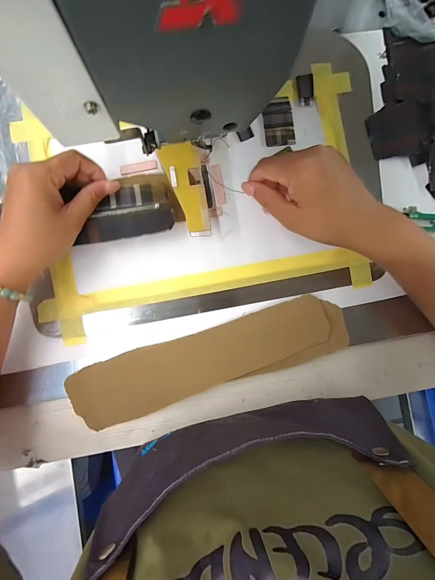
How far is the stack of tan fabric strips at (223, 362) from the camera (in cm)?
30.9
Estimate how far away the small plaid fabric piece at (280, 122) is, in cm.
32.4
